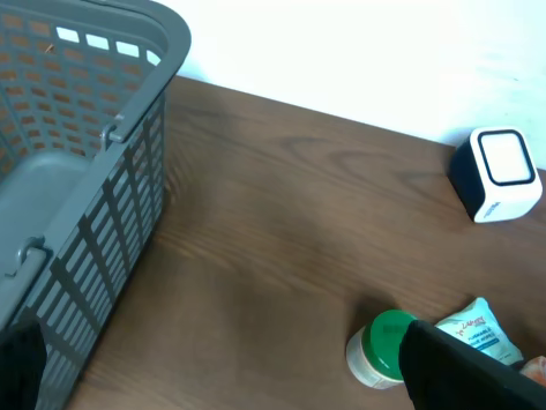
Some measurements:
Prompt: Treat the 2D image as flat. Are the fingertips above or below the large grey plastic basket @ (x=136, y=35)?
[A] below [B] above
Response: A

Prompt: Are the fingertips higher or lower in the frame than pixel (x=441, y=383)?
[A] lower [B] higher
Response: B

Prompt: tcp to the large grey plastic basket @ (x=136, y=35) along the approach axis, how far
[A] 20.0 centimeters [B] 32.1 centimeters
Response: B

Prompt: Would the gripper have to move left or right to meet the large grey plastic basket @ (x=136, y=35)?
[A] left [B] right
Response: A

